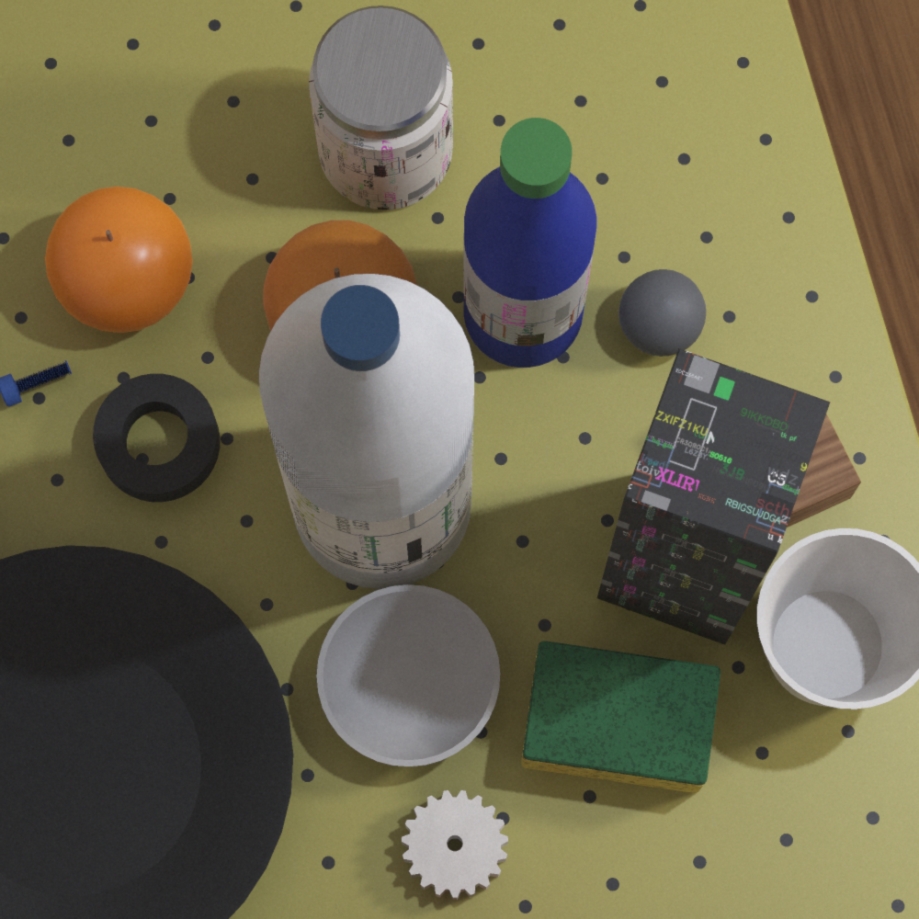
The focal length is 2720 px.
Compute the norm of the vector from the bolt at [16, 389] to the sponge at [621, 717]. [m] Answer: roughly 0.34m
Compute the norm of the vector from the box at [710, 495] to the bottle at [527, 249]. [m] Answer: roughly 0.16m
Compute the norm of the vector from the spot at [14, 160] to the spot at [848, 268]. [m] Answer: roughly 0.42m
Compute the norm of the vector from the spot at [175, 463] to the spot at [826, 547]. [m] Answer: roughly 0.32m
